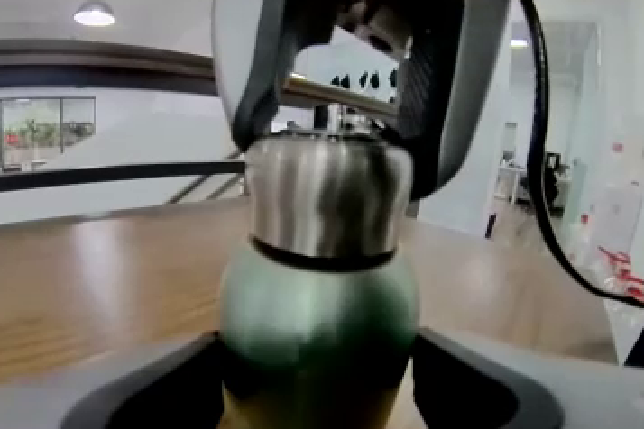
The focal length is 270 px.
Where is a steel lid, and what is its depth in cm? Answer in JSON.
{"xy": [327, 197], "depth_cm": 6.5}
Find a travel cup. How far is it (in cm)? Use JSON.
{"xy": [316, 332], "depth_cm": 6.5}
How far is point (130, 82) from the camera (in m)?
0.418
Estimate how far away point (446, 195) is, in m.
2.906
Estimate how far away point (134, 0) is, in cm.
288.7
